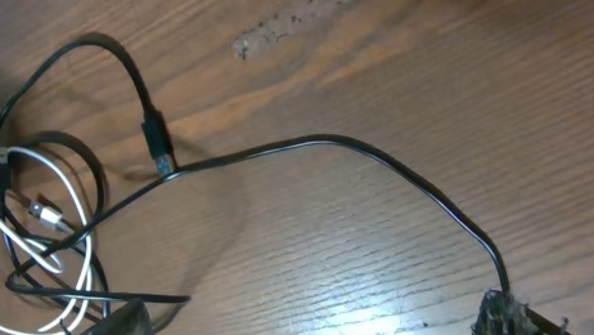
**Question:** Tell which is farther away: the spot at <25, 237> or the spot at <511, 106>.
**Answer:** The spot at <25, 237>

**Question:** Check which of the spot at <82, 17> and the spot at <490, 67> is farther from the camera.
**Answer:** The spot at <82, 17>

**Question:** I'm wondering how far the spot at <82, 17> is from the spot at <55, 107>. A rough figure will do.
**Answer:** Approx. 7 cm

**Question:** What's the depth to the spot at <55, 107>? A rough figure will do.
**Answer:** Approx. 32 cm

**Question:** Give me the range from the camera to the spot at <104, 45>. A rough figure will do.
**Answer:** Approx. 31 cm

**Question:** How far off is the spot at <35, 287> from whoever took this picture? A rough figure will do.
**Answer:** Approx. 34 cm

